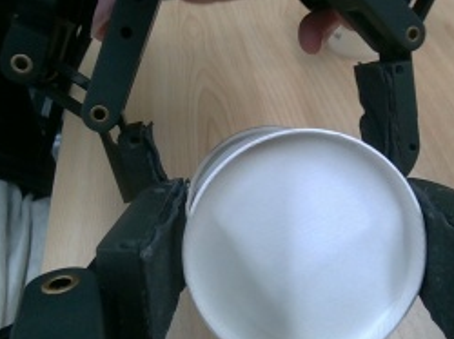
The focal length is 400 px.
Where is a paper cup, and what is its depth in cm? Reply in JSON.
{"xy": [304, 242], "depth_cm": 8.6}
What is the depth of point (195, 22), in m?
0.41
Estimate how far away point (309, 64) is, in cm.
34.5
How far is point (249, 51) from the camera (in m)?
0.37
